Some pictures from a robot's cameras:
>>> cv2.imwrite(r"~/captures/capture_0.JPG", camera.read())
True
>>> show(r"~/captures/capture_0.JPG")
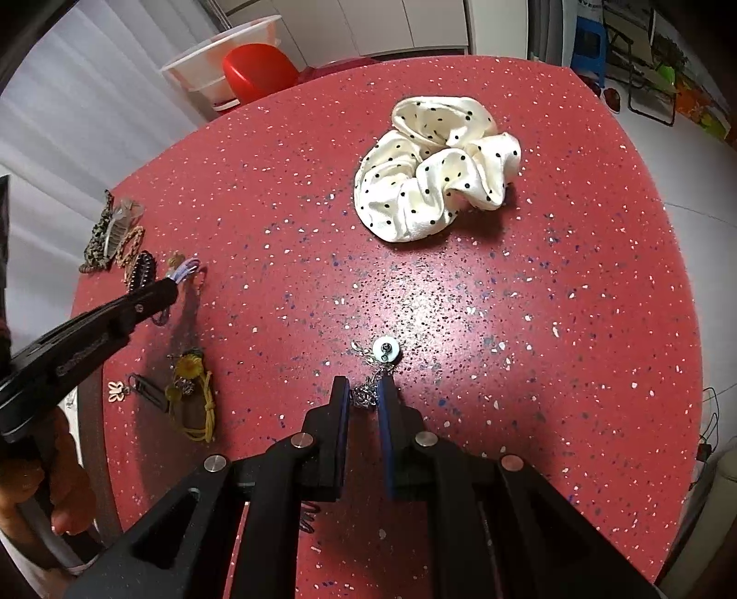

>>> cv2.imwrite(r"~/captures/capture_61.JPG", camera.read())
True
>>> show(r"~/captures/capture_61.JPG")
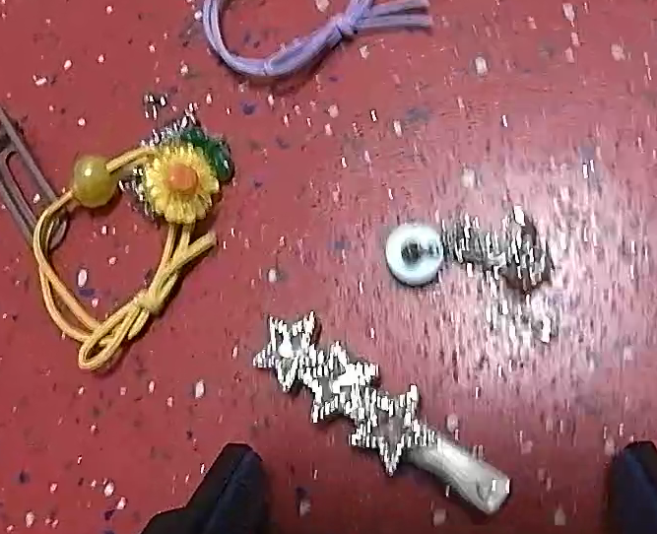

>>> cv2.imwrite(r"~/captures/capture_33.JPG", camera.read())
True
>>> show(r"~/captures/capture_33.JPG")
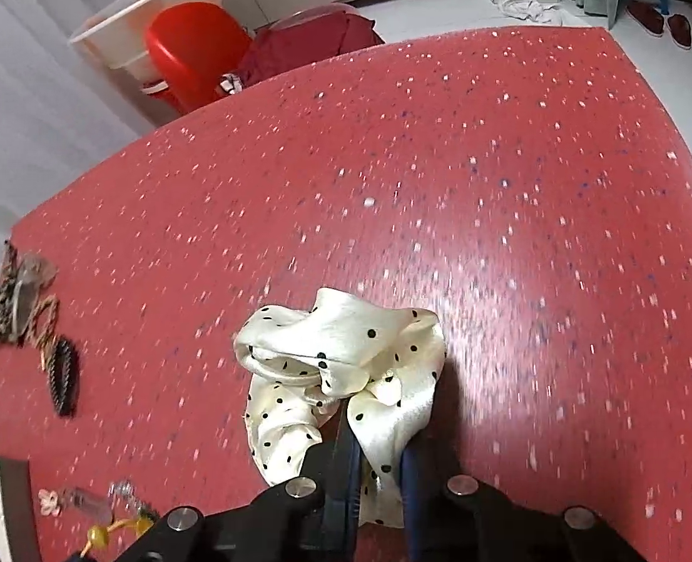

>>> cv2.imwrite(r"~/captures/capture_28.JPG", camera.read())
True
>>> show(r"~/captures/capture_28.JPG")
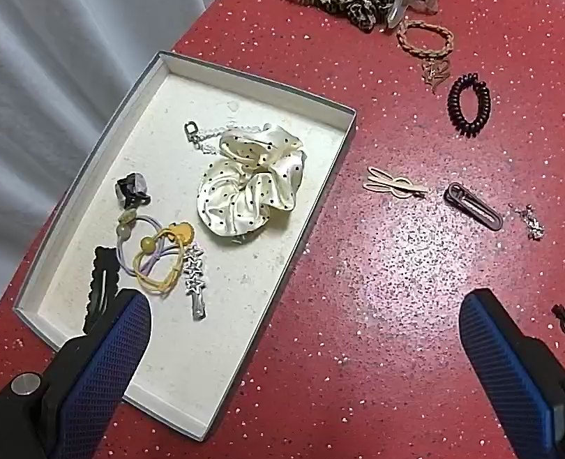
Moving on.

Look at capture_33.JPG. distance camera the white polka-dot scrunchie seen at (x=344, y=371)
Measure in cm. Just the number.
10.0
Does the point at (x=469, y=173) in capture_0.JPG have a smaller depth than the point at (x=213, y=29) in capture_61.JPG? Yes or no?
yes
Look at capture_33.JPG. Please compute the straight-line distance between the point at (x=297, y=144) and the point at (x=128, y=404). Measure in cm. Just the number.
20.0
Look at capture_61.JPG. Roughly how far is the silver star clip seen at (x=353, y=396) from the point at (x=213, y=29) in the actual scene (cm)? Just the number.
10.2
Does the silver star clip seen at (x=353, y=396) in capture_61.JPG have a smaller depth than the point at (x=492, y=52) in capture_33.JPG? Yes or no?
yes
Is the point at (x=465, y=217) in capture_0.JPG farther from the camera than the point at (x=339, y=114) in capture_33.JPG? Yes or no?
no
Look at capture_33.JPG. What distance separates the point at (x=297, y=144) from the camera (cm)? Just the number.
24.2
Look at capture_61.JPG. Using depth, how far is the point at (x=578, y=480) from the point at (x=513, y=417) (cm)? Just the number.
1.9
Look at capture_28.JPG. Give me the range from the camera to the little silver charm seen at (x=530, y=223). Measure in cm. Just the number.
32.7
